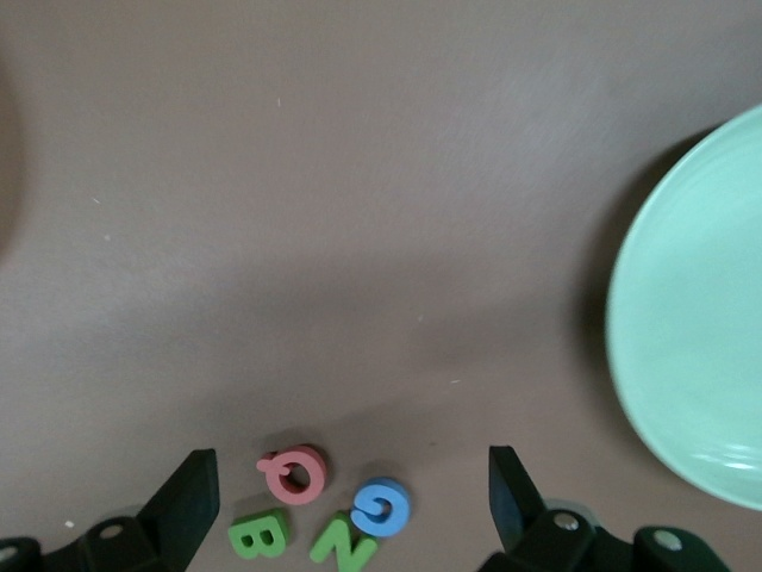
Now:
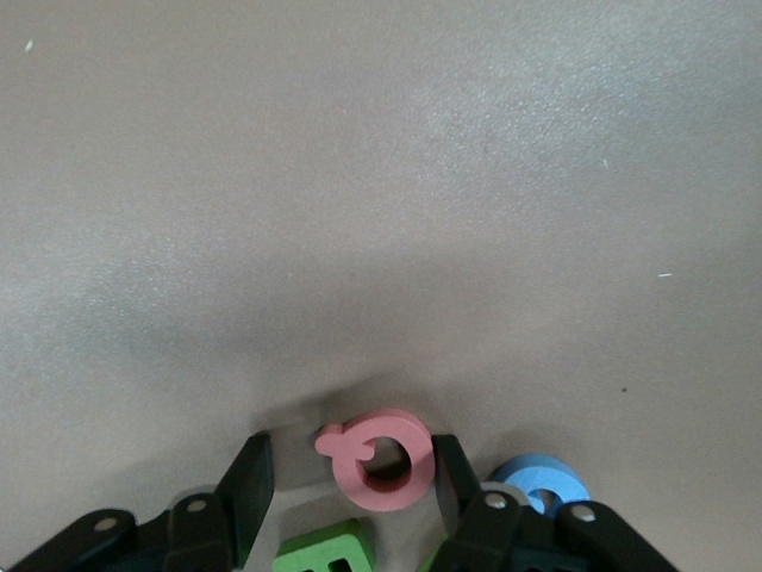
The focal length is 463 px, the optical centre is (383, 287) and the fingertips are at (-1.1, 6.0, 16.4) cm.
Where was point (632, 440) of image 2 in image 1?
[437, 475]
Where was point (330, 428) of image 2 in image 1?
[265, 455]
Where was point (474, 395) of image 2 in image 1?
[350, 435]
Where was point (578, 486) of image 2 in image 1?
[402, 499]
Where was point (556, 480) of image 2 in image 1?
[391, 495]
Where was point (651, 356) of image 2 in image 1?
[446, 427]
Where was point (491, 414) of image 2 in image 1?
[359, 449]
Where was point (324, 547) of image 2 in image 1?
[257, 522]
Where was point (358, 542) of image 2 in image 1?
[277, 521]
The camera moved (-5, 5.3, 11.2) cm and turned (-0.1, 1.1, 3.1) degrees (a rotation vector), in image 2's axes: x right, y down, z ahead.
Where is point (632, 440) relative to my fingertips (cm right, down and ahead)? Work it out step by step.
In image 1: (437, 475)
Lens distortion: small
With the camera's turn undone = (437, 475) rotated by (0.1, -1.1, -3.1) degrees = (438, 471)
Disparity in x = 438 - 632 = -194 px
Pixels from centre = 438 - 383 = 55 px
Depth = (focal length * move right - pixels from centre * move ahead) / disparity = (463 * (-5) - 55 * 11.2) / (-194) = (-2315 - 616) / (-194) = -2931 / (-194) = 15.1 cm
Right of the camera = (x - centre x) * depth / focal length = (632 - 383) * 15.1 / 463 = 8.1 cm
Down from the camera = (y - centre y) * depth / focal length = (440 - 287) * 15.1 / 463 = 5.0 cm
From the fingertips = (right, down, depth) - fingertips = (8.1, 5.0, 15.1) - (-1.1, 6.0, 16.4) = (9.2, -1.0, -1.3) cm
Would the fingertips close on that exact spot? no
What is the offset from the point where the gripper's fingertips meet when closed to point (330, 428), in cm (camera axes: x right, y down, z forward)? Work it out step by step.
In image 1: (265, 455)
Lens distortion: small
With the camera's turn undone = (265, 455) rotated by (0.1, -1.1, -3.1) degrees = (265, 461)
Disparity in x = 265 - 330 = -65 px
Pixels from centre = 265 - 383 = -118 px
Depth = (focal length * move right - pixels from centre * move ahead) / disparity = (463 * (-5) - (-118) * 11.2) / (-65) = (-2315 - (-1321.6)) / (-65) = -993.4 / (-65) = 15.3 cm
Right of the camera = (x - centre x) * depth / focal length = (330 - 383) * 15.3 / 463 = -1.8 cm
Down from the camera = (y - centre y) * depth / focal length = (428 - 287) * 15.3 / 463 = 4.7 cm
From the fingertips = (right, down, depth) - fingertips = (-1.8, 4.7, 15.3) - (-1.1, 6.0, 16.4) = (-0.7, -1.3, -1.1) cm
Would the fingertips close on that exact spot? maybe
